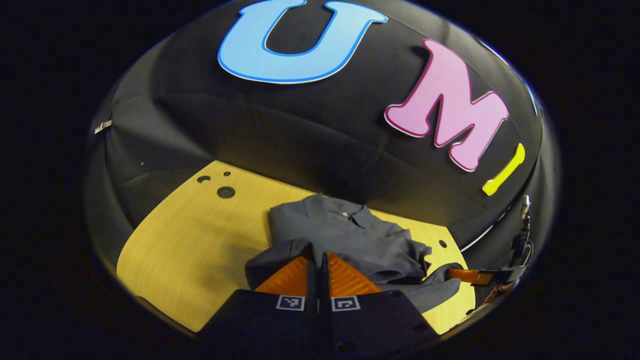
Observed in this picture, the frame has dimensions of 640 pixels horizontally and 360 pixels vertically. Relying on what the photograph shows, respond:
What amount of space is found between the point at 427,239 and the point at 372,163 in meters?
0.440

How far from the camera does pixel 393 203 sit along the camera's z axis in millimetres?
510

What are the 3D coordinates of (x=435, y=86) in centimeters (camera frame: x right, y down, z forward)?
(23.3, -22.2, 19.8)

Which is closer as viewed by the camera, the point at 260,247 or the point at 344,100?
the point at 344,100

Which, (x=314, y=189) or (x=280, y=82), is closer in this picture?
(x=280, y=82)

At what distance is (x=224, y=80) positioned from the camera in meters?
0.246

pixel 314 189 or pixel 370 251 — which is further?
pixel 314 189

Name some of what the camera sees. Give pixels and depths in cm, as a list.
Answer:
- grey shirt [345, 234]: 40.9 cm

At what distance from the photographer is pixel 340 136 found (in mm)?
343

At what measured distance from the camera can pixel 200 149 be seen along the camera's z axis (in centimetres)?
44.9

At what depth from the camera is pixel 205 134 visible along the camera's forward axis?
39.0 cm

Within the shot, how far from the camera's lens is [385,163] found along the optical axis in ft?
1.244

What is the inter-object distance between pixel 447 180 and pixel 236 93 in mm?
650

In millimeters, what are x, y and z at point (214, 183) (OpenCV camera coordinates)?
(-343, -3, 439)

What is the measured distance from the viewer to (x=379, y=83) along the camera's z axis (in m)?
0.232

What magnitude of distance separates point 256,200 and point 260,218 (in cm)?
7.6

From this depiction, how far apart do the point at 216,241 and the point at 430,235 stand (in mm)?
748

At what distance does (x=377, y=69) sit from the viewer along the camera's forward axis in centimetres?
21.2
